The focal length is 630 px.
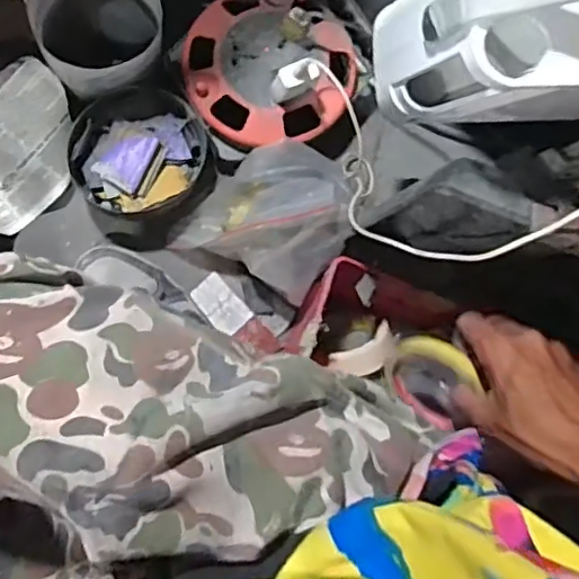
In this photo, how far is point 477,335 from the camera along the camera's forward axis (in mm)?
574

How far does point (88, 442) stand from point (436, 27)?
0.316m

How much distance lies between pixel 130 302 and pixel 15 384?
87 millimetres

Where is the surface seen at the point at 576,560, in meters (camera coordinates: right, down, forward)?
(0.154, 0.146, 0.451)

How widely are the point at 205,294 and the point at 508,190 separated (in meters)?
0.413

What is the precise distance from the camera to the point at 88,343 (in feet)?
1.125

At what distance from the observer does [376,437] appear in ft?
1.449

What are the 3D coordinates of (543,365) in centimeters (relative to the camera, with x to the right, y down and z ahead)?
(17.5, 4.6, 53.6)

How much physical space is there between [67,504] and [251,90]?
51.4 centimetres

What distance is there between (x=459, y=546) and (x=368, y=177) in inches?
22.49

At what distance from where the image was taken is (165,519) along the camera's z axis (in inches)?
14.83

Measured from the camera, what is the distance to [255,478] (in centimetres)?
38.2

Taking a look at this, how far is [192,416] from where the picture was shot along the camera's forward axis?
355mm

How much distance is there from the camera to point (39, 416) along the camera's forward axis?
0.326 metres

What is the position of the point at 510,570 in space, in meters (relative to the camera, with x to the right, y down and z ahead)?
(0.083, 0.109, 0.317)

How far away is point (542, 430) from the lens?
0.519 meters

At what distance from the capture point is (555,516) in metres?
0.697
